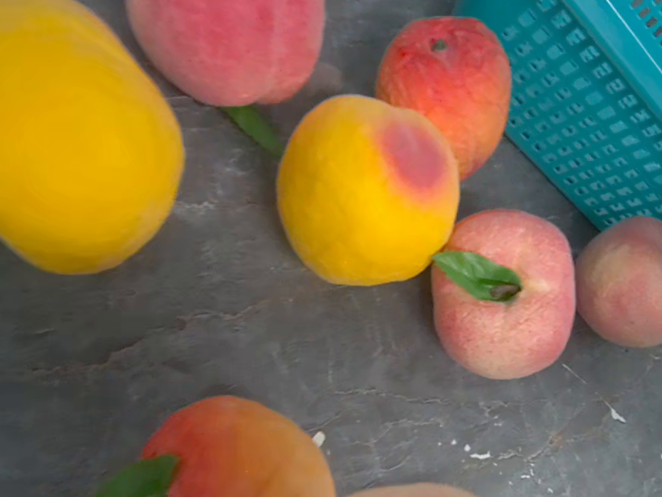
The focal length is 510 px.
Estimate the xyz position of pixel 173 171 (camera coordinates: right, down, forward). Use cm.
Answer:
(-5.1, -2.2, 18.9)

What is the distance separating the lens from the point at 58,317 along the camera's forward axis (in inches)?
8.13

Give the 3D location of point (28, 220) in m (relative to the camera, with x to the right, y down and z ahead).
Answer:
(-0.084, -0.006, 0.163)

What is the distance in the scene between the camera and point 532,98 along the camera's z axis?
300 mm

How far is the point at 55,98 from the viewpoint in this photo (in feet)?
0.528

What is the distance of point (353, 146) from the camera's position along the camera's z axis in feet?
0.667

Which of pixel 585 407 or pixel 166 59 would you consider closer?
pixel 166 59

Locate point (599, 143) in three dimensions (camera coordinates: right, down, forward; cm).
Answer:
(16.0, -5.7, 29.3)

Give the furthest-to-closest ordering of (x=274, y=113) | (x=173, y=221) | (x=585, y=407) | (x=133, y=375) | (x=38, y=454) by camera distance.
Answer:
(x=585, y=407), (x=274, y=113), (x=173, y=221), (x=133, y=375), (x=38, y=454)

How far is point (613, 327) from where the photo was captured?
0.290 m

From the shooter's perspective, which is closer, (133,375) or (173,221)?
(133,375)

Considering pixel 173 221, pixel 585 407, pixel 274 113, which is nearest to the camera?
pixel 173 221

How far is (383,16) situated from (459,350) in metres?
0.197

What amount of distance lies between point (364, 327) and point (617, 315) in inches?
6.19

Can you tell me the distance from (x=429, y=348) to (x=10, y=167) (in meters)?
0.191

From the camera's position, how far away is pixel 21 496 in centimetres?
18.3

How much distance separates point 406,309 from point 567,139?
0.473ft

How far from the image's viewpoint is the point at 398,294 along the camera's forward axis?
0.271 m

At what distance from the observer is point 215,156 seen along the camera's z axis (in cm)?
25.3

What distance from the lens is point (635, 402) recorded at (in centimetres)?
32.7

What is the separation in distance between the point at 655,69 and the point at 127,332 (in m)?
0.477

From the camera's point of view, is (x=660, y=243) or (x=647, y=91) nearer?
(x=647, y=91)

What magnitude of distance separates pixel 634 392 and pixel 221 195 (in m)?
0.300
